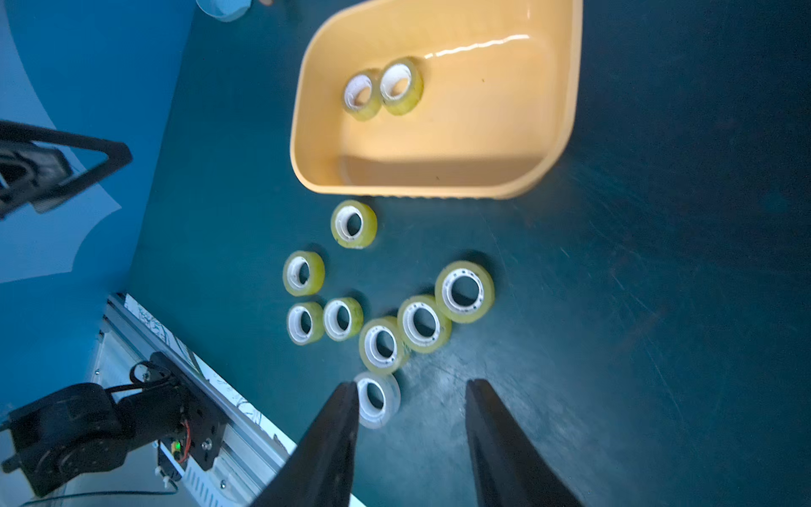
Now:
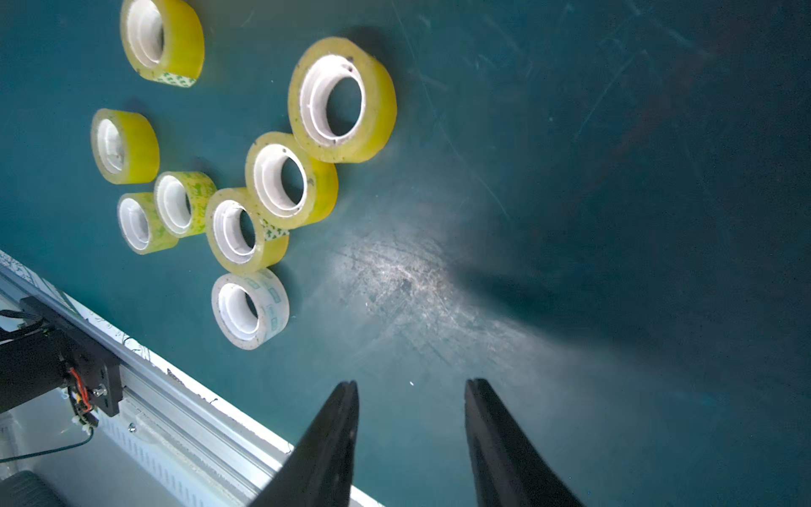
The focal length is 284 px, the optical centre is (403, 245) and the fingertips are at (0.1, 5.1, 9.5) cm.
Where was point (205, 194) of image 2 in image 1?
[358, 316]
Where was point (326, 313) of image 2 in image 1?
[429, 410]
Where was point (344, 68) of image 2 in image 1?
[470, 275]
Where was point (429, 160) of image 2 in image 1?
[511, 329]
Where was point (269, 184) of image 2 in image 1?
[410, 322]
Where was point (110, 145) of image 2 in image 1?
[294, 270]
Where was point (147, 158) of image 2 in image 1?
[317, 283]
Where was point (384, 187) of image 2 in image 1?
[481, 338]
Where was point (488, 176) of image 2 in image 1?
[546, 345]
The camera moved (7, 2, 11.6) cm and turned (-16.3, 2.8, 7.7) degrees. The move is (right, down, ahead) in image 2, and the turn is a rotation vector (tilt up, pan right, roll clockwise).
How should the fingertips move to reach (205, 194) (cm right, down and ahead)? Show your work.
Match in image 1: (358, 316)
Lens distortion: small
With the camera's turn undone = (358, 316) rotated by (16.3, -2.8, -7.7) degrees = (350, 240)
Shift in x = 350 - 205 = 145 px
Pixels from centre = 350 - 403 = -53 px
Depth = (focal length * move right - pixels from centre * move ahead) / shift = (284 * 7 - (-53) * 11.6) / 145 = (1988 - (-614.8)) / 145 = 2602.8 / 145 = 18.0 cm
Right of the camera ~ -12.6 cm
Down from the camera ~ -3.0 cm
Offset = (right, down, depth) - fingertips = (-12.6, -3.0, 18.0) - (0.1, 5.1, 9.5) = (-12.7, -8.1, 8.5) cm
Between the fingers? no
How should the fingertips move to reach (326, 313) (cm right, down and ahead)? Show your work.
Match in image 1: (429, 410)
Lens distortion: small
With the camera's turn undone = (429, 410) rotated by (16.3, -2.8, -7.7) degrees = (427, 311)
Shift in x = 427 - 326 = 101 px
Pixels from centre = 427 - 403 = 24 px
Depth = (focal length * move right - pixels from centre * move ahead) / shift = (284 * 7 - 24 * 11.6) / 101 = (1988 - 278.4) / 101 = 1709.6 / 101 = 16.9 cm
Right of the camera ~ -4.6 cm
Down from the camera ~ 3.7 cm
Offset = (right, down, depth) - fingertips = (-4.6, 3.7, 16.9) - (0.1, 5.1, 9.5) = (-4.7, -1.4, 7.4) cm
Between the fingers? no
